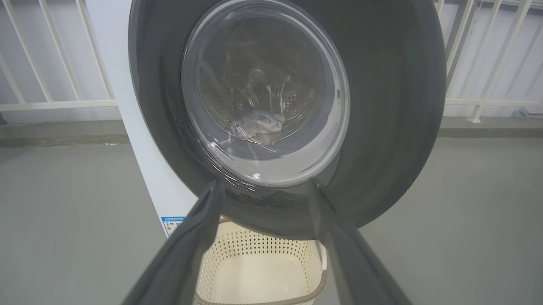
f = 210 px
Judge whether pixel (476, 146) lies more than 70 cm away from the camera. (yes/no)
yes
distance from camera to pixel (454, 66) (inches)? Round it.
~48 in
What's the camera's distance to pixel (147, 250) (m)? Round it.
~0.59 m
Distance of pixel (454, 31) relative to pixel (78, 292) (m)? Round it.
~1.99 m
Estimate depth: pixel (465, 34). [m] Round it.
~1.14 m
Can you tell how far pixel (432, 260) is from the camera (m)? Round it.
~0.56 m
